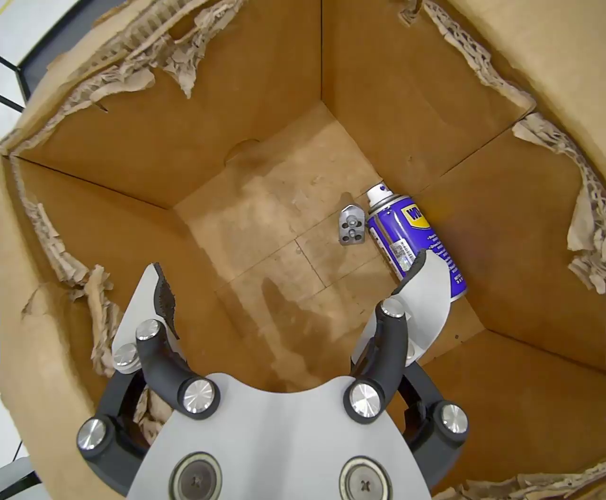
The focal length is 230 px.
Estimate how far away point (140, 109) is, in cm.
14.5
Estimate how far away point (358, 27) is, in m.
0.128
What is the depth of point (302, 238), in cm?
24.1
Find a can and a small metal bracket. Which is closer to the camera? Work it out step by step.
Can: pixel (407, 232), depth ≈ 18.3 cm
Small metal bracket: pixel (352, 230), depth ≈ 21.6 cm
Compare the depths: 18.3 < 21.6
Closer: can
